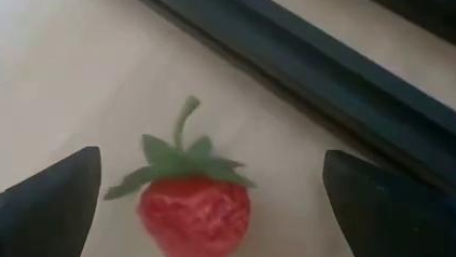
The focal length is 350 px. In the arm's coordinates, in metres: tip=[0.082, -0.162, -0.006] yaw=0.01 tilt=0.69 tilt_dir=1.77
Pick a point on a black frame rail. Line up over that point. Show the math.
Black frame rail: at (293, 49)
Going straight down, the gripper lands at: (220, 163)
Gap right in the image ≈ 0.027 m
Gap up in the image ≈ 0.041 m
Image right, in the arm's axes = (cos(yaw), sin(yaw)) = (cos(0.01), sin(0.01)) = (1.000, 0.010)
Image up, in the arm's axes = (-sin(yaw), cos(yaw)) = (-0.010, 1.000)
Move = gap right · image right + gap up · image up = 0.027 · (1.000, 0.010) + 0.041 · (-0.010, 1.000) = (0.027, 0.041) m
Target = tip + move = (0.082, -0.162) + (0.027, 0.041) = (0.109, -0.121) m
Length of the move = √(0.027² + 0.041²) = 0.049 m
Already lined up (within 0.02 m)? 0.049 ≥ 0.02, so no
